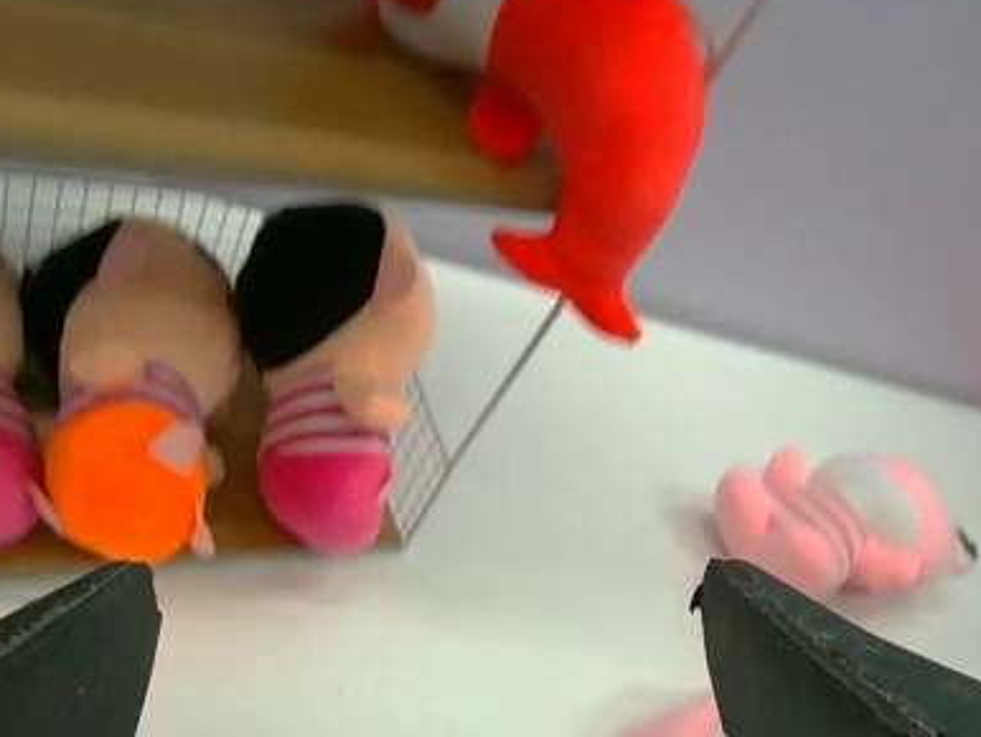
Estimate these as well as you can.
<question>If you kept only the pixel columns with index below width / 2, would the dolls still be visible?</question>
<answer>yes</answer>
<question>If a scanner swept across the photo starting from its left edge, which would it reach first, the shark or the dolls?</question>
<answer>the dolls</answer>
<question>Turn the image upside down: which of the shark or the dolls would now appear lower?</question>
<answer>the shark</answer>
